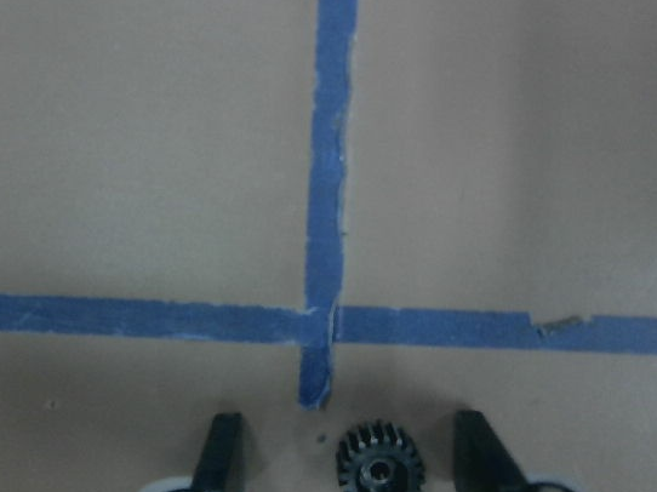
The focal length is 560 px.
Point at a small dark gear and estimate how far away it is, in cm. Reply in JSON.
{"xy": [377, 457], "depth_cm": 16.1}
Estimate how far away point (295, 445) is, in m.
0.166
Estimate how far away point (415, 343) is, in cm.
16.7
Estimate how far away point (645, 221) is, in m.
0.168
